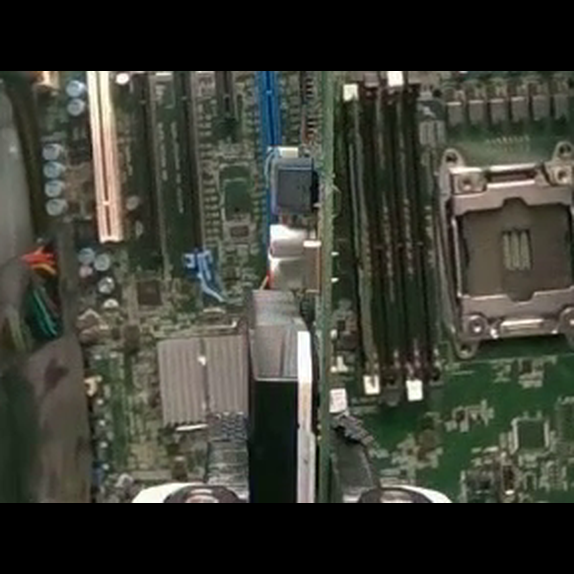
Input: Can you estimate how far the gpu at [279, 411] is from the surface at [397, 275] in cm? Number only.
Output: 26.4
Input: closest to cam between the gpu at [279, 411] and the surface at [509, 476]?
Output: gpu at [279, 411]
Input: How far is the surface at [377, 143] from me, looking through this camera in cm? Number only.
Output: 37.6
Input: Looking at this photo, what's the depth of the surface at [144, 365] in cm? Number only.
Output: 39.1
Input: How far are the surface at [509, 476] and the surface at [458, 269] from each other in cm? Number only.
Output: 10.2
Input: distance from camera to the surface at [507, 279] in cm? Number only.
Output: 38.6
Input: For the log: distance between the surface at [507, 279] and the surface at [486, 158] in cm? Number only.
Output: 6.0
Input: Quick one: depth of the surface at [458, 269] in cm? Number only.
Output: 38.4
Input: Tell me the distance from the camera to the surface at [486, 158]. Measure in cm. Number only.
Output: 38.2
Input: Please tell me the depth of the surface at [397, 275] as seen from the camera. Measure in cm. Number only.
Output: 38.4
